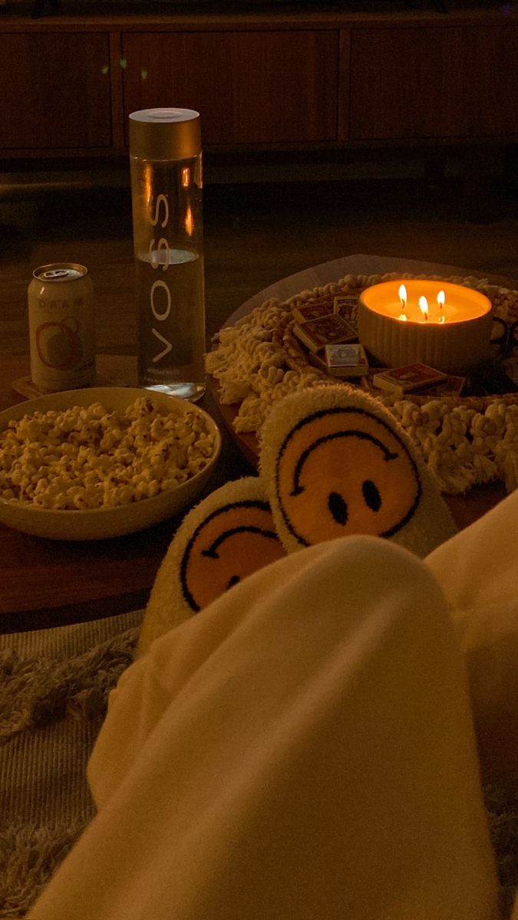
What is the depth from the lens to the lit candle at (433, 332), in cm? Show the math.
Edges: (357, 324), (492, 324)
Real size parallel to the image plane ~ 14.0 cm
Size in pixels = 492 - 357 = 135 px
Focal length ~ 950 px
Distance = focal length * real size / size in pixels = 950 * 14.0 / 135 = 98.5 cm
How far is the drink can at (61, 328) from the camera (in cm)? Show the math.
Edges: (57, 263), (62, 391)
Real size parallel to the image plane ~ 13.2 cm
Size in pixels = sqrt((62 - 57)**2 + (391 - 263)**2) = 128 px
Distance = focal length * real size / size in pixels = 950 * 13.2 / 128 = 98.0 cm
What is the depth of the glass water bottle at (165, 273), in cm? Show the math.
Edges: (164, 108), (175, 396)
Real size parallel to the image plane ~ 29.3 cm
Size in pixels = sqrt((175 - 164)**2 + (396 - 108)**2) = 288 px
Distance = focal length * real size / size in pixels = 950 * 29.3 / 288 = 96.6 cm
